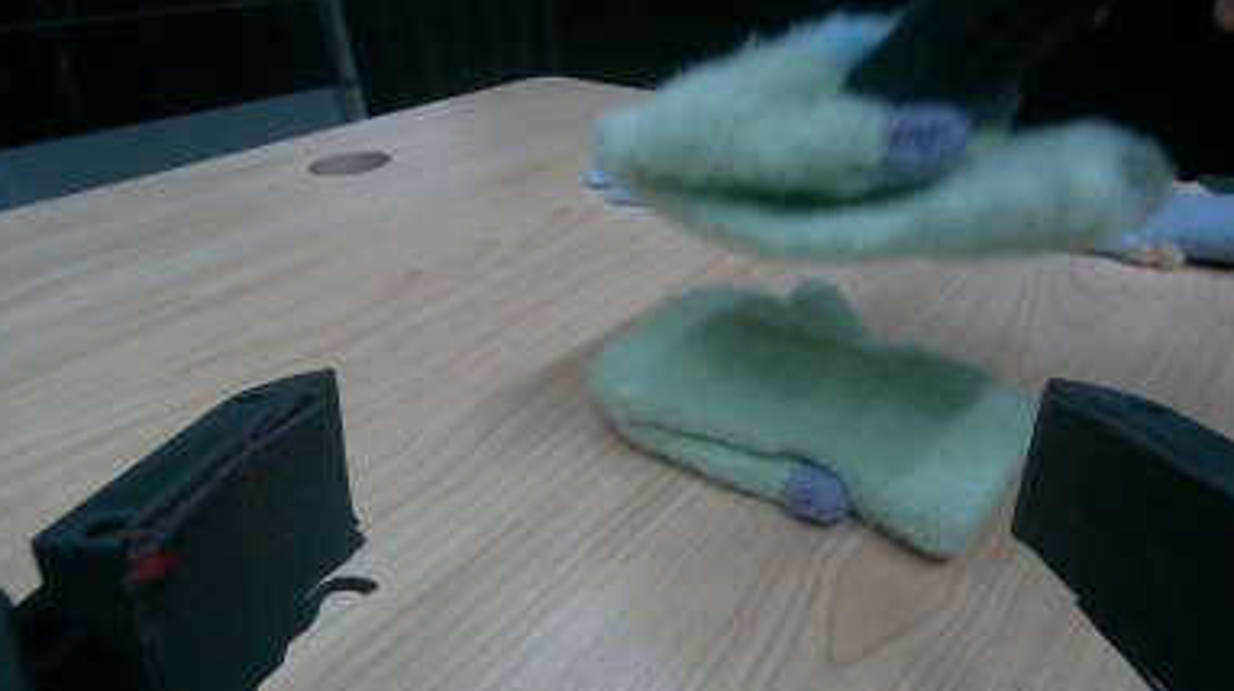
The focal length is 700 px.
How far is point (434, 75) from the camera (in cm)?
172.4
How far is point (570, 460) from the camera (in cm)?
19.8
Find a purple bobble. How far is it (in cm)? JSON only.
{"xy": [815, 489], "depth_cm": 17.1}
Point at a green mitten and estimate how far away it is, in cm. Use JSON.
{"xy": [838, 421], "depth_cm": 17.8}
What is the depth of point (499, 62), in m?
1.646
